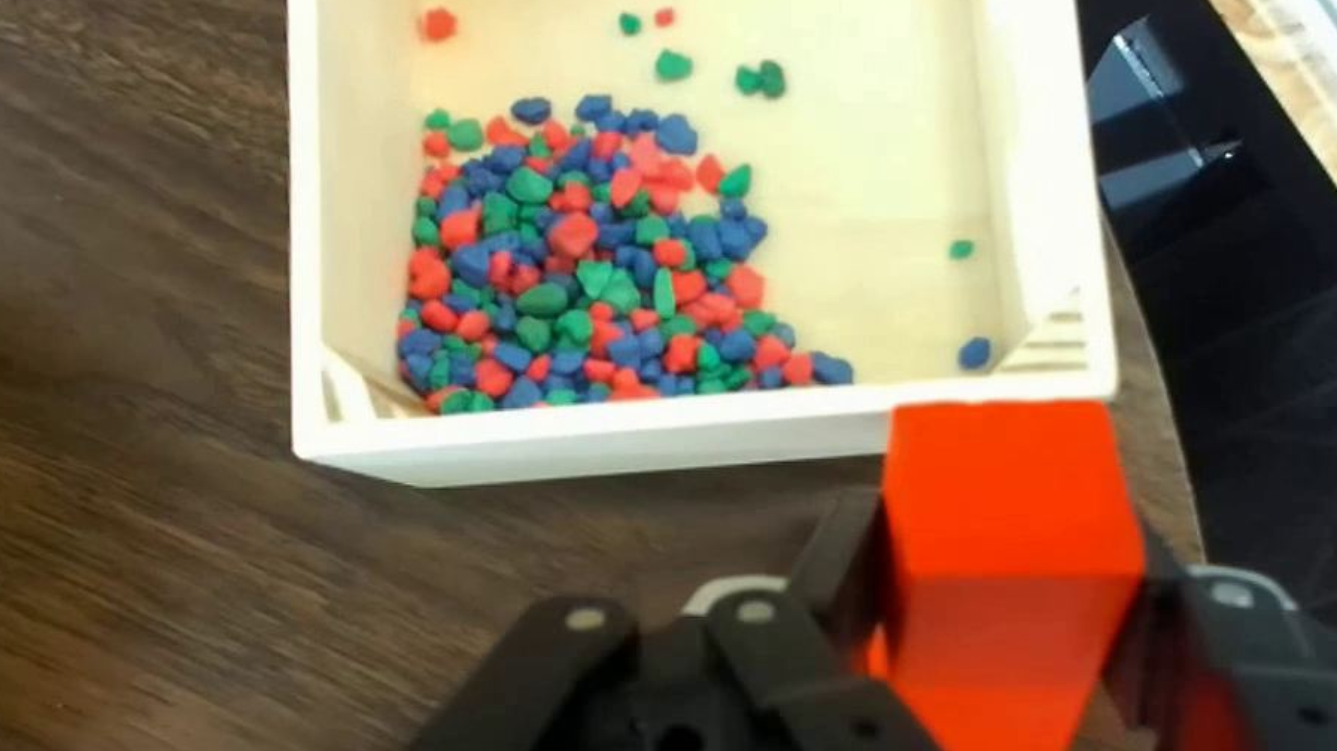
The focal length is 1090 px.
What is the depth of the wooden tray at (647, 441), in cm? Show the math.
Real span ≈ 13.3 cm
Opposite edges: (289, 179), (1093, 170)
Span in pixels = √((1093 − 289)² + (179 − 170)²) = 804 px
Distance from the camera = focal length × real span ÷ span in pixels = 1090 × 13.3 ÷ 804 = 18.0 cm
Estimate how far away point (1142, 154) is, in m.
0.718
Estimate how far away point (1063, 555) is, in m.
0.139
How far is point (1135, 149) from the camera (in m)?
0.721
